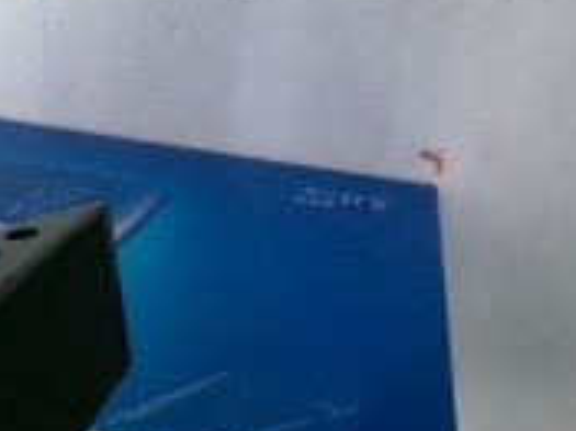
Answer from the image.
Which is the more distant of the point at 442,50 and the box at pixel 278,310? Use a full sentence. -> Of the point at 442,50 and the box at pixel 278,310, the more remote from the camera is the point at 442,50.
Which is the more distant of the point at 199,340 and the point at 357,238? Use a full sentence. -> Of the point at 199,340 and the point at 357,238, the more remote from the camera is the point at 357,238.
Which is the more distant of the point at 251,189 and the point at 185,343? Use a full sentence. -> Of the point at 251,189 and the point at 185,343, the more remote from the camera is the point at 251,189.
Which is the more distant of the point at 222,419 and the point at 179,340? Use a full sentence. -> Of the point at 222,419 and the point at 179,340, the more remote from the camera is the point at 179,340.
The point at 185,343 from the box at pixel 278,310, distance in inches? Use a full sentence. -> The vector from the point at 185,343 to the box at pixel 278,310 has a length of 1.0 inches.
